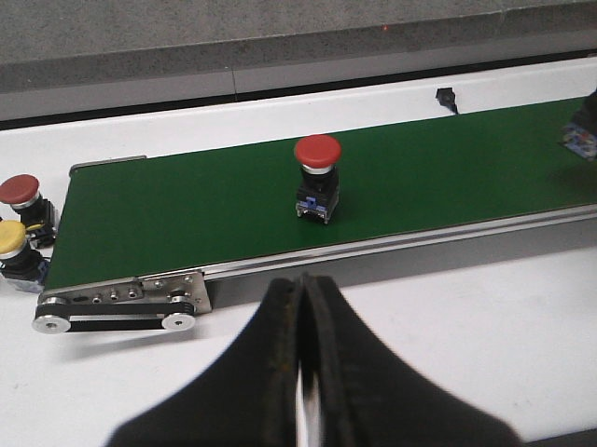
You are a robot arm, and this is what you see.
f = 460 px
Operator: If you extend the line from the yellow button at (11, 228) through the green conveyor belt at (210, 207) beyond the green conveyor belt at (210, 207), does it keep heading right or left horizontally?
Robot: right
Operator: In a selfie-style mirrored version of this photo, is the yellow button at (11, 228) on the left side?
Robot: no
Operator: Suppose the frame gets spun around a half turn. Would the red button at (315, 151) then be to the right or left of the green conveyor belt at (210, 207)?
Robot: left
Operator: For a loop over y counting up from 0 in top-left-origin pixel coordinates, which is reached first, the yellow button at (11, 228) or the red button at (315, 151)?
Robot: the red button
